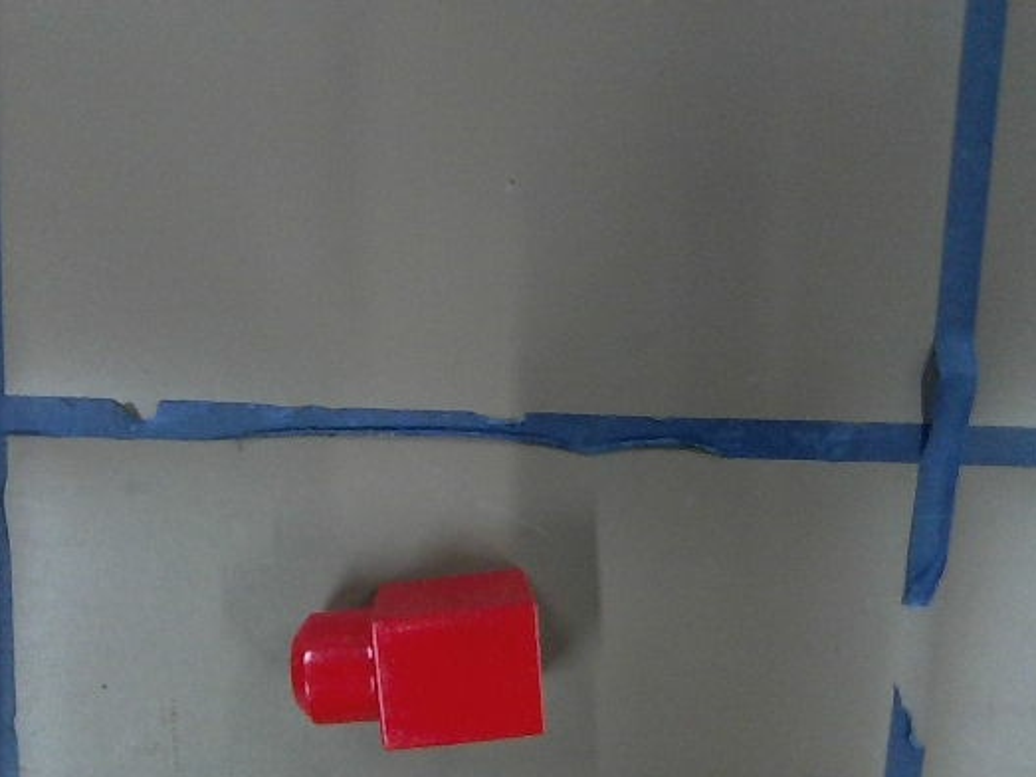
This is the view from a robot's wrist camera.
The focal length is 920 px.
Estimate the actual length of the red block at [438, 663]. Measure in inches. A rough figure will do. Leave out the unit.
2
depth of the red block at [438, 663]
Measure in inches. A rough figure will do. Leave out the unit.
8
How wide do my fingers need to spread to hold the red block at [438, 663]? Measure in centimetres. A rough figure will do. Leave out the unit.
4
